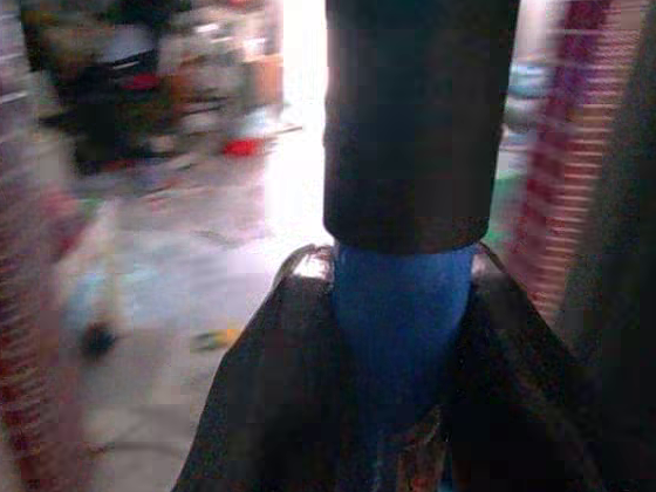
(1) Are the camera and pixel (x=364, y=403) more than 100 millimeters apart? Return a boolean.
Solution: false
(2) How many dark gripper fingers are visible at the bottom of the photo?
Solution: Two
(3) Quick sanity check: the blue handle at (x=401, y=319) more than 100 millimeters out from the camera? Return a boolean.
Solution: false
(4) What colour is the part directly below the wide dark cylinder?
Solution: Blue
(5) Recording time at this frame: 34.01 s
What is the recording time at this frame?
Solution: 34.01 s
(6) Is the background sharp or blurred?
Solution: Blurred
